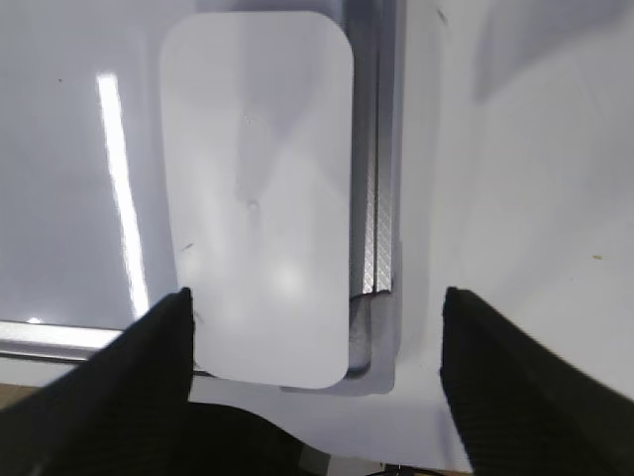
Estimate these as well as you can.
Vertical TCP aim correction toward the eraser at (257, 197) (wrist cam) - up
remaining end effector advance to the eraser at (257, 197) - 0.046 meters
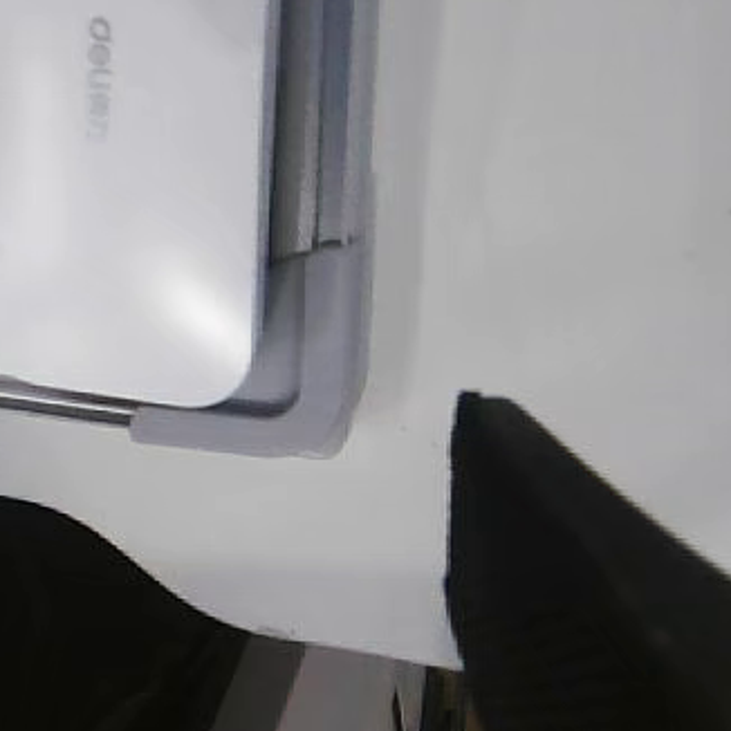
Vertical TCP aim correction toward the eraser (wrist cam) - up
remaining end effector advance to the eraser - 0.101 meters
